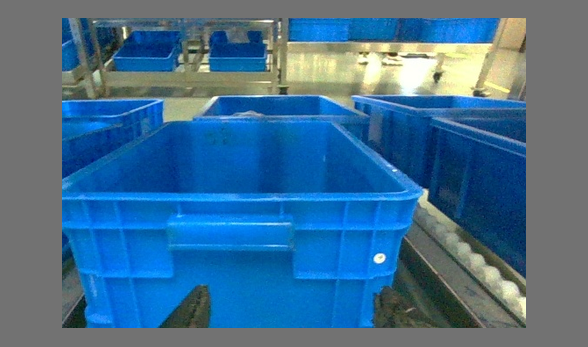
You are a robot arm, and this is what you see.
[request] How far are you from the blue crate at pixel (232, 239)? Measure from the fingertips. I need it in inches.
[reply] 7 inches
